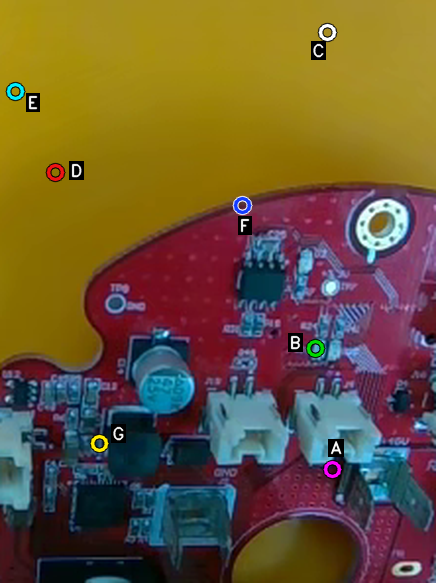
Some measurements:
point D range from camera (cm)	9.5
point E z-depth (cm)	9.1
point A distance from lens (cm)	10.2
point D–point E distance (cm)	1.1
